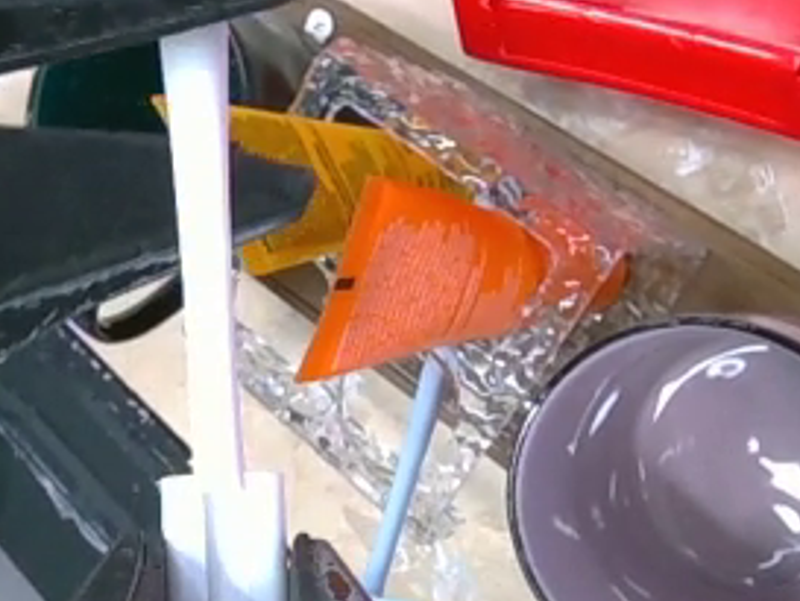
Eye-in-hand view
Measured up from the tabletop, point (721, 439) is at 0.034 meters.
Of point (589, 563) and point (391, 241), point (391, 241) is higher.
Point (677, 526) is 0.038 meters above the tabletop.
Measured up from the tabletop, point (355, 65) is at 0.103 meters.
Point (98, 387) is 0.000 meters above the tabletop.
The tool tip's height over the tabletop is 0.263 meters.
